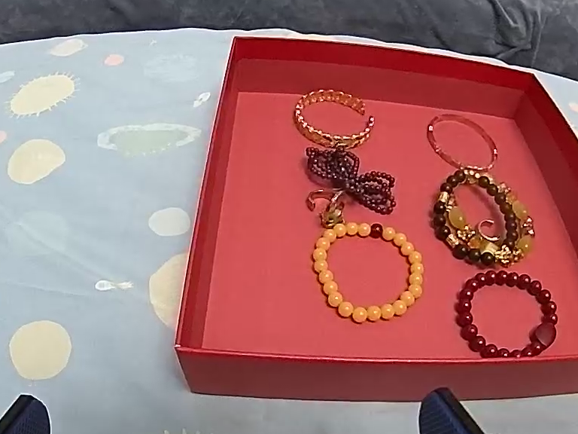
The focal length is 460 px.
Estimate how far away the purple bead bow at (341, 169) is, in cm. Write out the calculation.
True span ≈ 6.4 cm
Opposite edges: (306, 149), (395, 200)
Apparent span = √((395 − 306)² + (200 − 149)²) = 103 px
Distance from the camera = focal length × true span / apparent span = 460 × 6.4 / 103 = 28.6 cm
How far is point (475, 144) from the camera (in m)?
0.305
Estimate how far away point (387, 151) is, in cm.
30.0
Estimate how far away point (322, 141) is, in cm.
30.1
